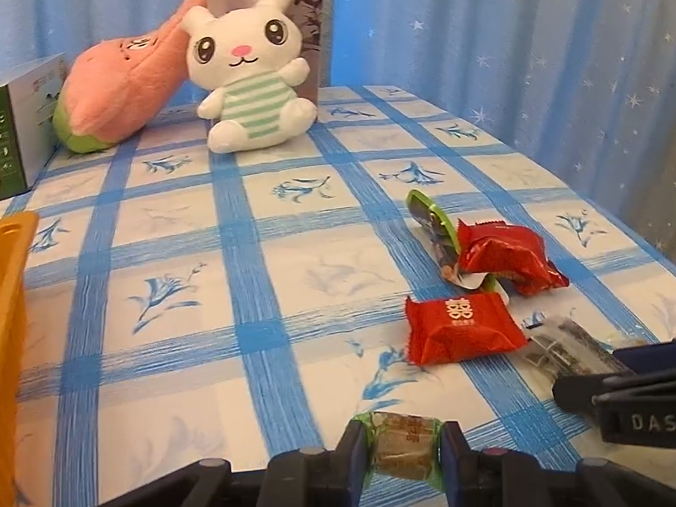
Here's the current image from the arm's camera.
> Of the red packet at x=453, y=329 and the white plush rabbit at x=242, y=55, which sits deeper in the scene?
white plush rabbit
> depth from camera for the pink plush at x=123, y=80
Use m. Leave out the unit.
0.393
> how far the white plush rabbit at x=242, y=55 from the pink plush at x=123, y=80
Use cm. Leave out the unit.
15.7
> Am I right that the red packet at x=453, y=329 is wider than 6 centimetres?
Nope.
